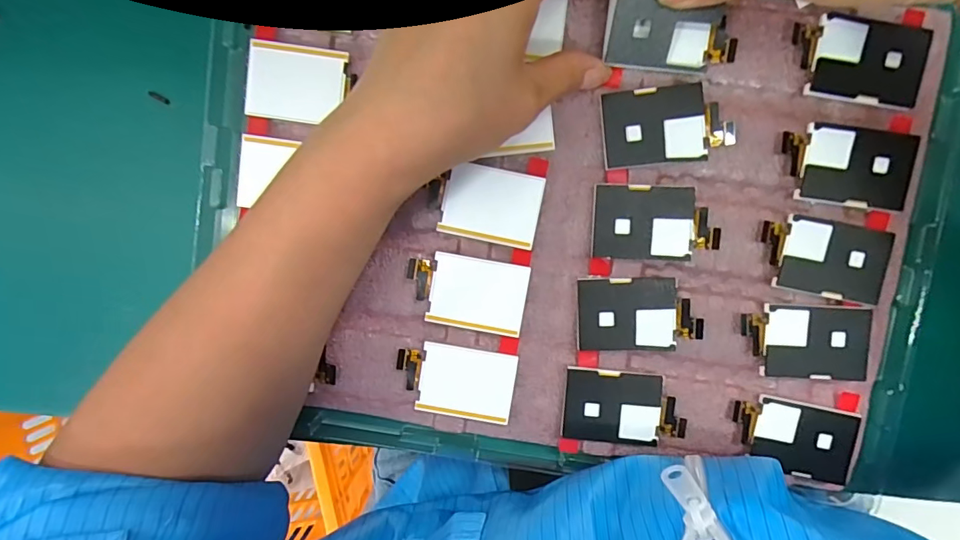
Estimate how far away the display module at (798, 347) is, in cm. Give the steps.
Edges: (740, 330), (871, 337)
True size ≈ 6.2 cm
Size in the image = sqrt((871 - 740)^2 + (337 - 330)^2) = 131 px
Focal length ≈ 470 px
Depth = focal length * true size / size in the image = 470 * 6.2 / 131 = 22.2 cm
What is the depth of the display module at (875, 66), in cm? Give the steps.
Edges: (803, 53), (922, 74)
True size ≈ 5.4 cm
Size in the image = sqrt((922 - 803)^2 + (74 - 53)^2) = 121 px
Depth = focal length * true size / size in the image = 470 * 5.4 / 121 = 21.0 cm
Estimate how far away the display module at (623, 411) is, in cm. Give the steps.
Edges: (563, 408), (686, 419)
True size ≈ 6.1 cm
Size in the image = sqrt((686 - 563)^2 + (419 - 408)^2) = 123 px
Depth = focal length * true size / size in the image = 470 * 6.1 / 123 = 23.3 cm
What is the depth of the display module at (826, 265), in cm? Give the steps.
Edges: (777, 244), (887, 267)
True size ≈ 5.3 cm
Size in the image = sqrt((887 - 777)^2 + (267 - 244)^2) = 112 px
Depth = focal length * true size / size in the image = 470 * 5.3 / 112 = 22.2 cm
